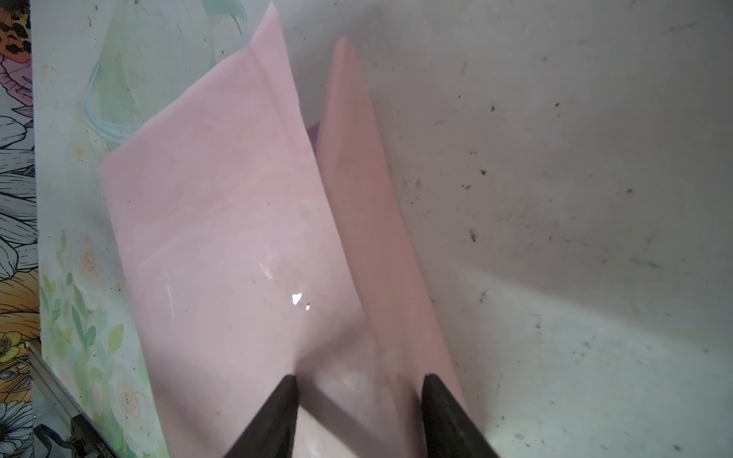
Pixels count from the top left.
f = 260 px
Is the paper near (221, 237) less than 47 millimeters away from the gripper tips or not? Write 1 for yes and 0 for no.
=> 0
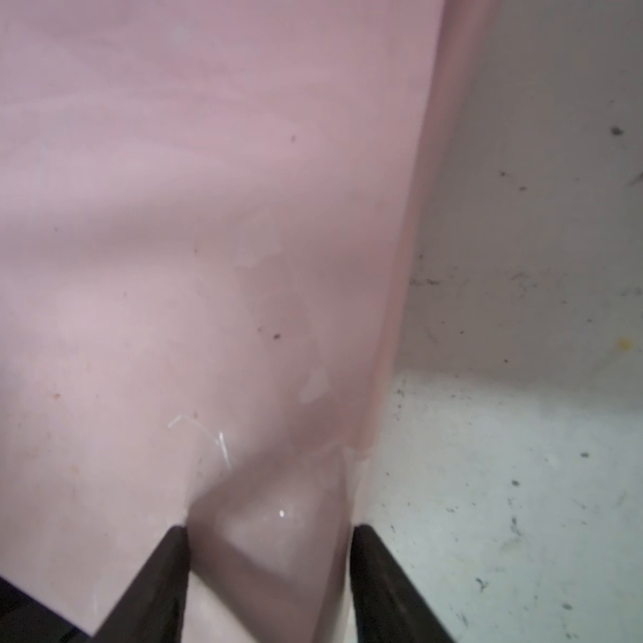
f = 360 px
Is the paper near (156, 223) less than 40 millimeters away from the gripper tips or not? Write 1 for yes and 0 for no.
=> 0
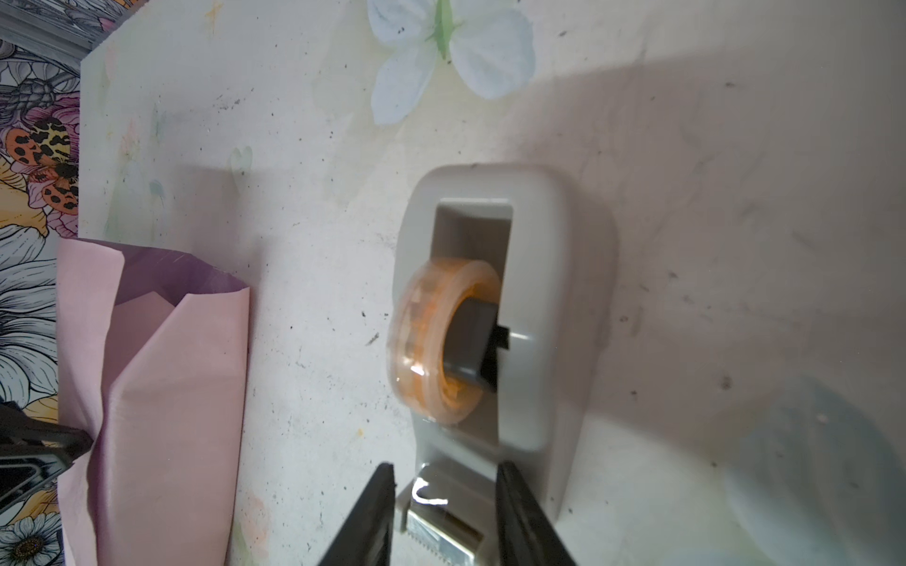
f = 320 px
Is the tape roll near (436, 343) less than 60 millimeters away from the gripper tips or not? Write 1 for yes and 0 for no.
=> 1
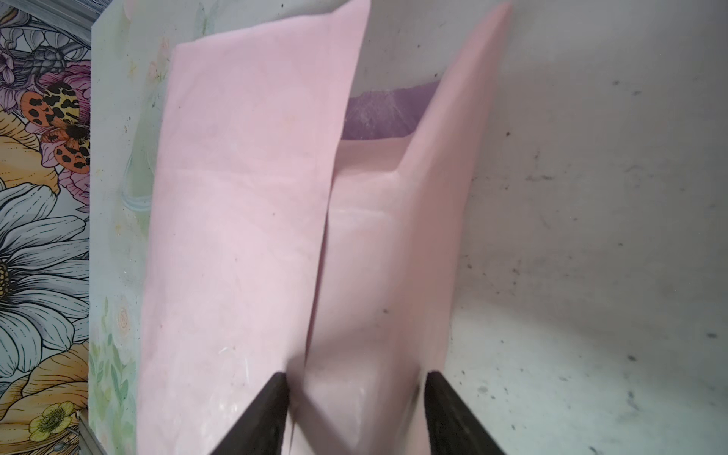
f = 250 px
Is the paper-covered bulk near (243, 236) less than 40 millimeters away from the gripper tips or not? Write 1 for yes and 0 for no.
=> 0
